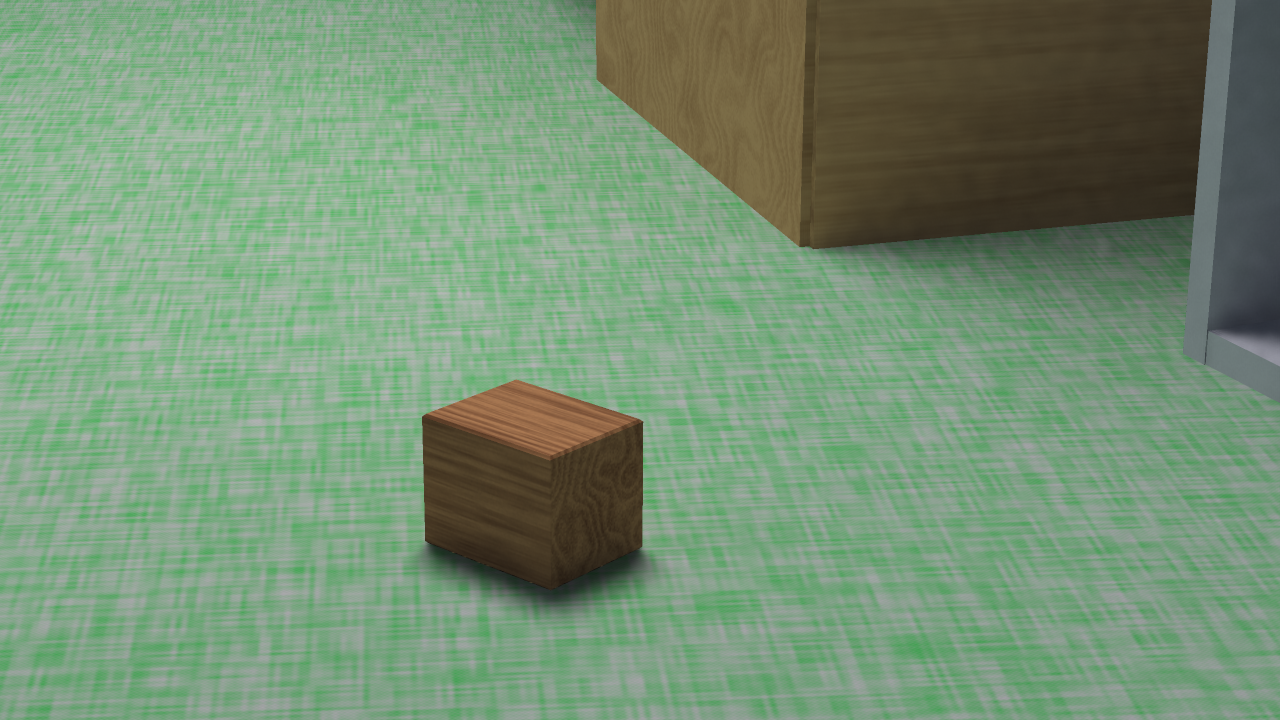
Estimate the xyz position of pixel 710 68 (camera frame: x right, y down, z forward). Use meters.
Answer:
(0.026, -0.108, 0.948)

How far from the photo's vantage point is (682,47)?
3.208 ft

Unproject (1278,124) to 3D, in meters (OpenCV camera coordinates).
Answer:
(0.187, -0.069, 0.749)

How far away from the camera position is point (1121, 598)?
24.13 inches

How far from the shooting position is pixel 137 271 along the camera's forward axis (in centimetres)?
84.5

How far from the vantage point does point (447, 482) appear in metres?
0.629

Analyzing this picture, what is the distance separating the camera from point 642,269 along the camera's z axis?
850mm

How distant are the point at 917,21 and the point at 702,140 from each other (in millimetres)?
133

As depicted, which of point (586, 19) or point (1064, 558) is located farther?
point (586, 19)

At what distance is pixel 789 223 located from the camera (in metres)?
0.882

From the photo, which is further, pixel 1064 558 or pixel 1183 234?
pixel 1183 234

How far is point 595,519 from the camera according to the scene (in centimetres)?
62.1

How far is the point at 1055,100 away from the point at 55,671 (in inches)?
17.38

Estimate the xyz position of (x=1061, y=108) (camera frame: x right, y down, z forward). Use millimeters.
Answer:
(146, -87, 883)

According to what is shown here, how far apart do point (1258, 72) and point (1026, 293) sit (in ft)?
0.396

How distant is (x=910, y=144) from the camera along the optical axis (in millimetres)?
870

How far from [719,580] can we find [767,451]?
0.085 m

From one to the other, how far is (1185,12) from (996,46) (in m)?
0.071

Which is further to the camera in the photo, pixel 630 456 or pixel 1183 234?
pixel 1183 234

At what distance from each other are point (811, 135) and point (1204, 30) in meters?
0.147

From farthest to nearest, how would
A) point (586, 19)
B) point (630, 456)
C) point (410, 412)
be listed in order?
1. point (586, 19)
2. point (410, 412)
3. point (630, 456)

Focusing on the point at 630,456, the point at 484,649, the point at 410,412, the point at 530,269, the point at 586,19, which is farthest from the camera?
the point at 586,19

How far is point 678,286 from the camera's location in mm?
834
